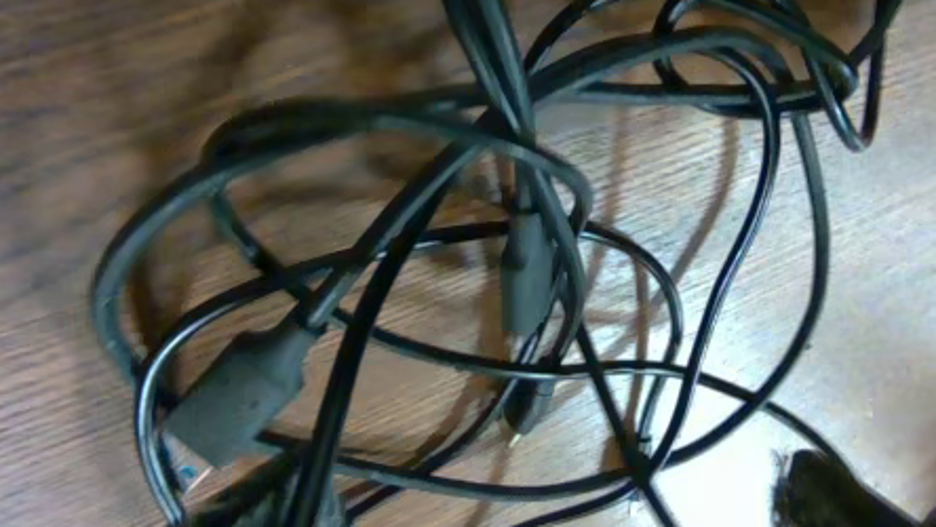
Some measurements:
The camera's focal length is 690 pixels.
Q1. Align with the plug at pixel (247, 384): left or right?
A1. Left.

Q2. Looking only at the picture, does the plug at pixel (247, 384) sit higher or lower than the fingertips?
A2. Higher.

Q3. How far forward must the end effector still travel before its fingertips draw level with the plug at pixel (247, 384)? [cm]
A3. 3.2 cm.

